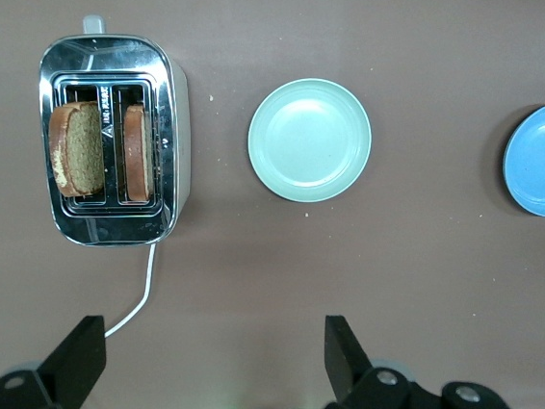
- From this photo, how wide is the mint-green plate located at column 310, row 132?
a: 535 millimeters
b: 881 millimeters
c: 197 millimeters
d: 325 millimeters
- c
